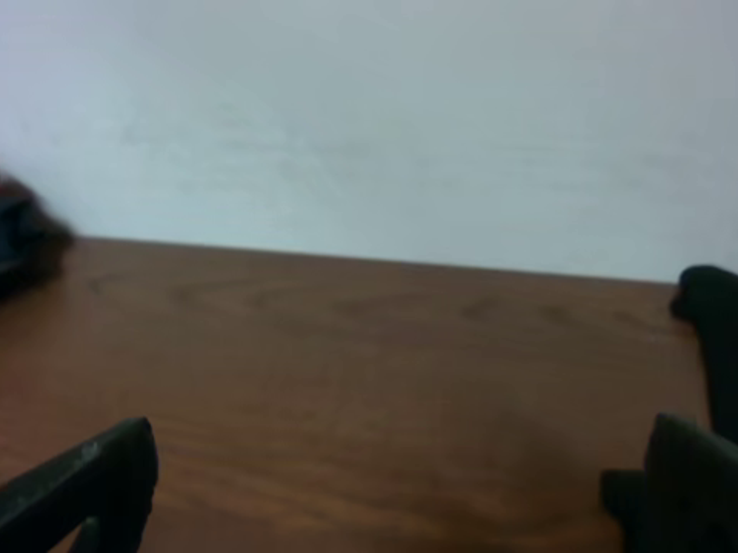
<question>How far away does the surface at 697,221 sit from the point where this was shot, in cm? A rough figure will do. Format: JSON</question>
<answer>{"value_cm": 53}</answer>
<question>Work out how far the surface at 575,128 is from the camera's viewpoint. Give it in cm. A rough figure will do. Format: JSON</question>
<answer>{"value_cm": 50}</answer>
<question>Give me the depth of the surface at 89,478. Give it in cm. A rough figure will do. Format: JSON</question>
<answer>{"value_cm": 8}</answer>
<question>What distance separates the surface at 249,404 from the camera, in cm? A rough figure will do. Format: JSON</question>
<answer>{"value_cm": 44}</answer>
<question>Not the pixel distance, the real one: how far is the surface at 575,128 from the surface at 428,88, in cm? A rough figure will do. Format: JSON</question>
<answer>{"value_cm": 16}</answer>
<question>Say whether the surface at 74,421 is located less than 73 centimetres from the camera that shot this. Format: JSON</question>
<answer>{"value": true}</answer>
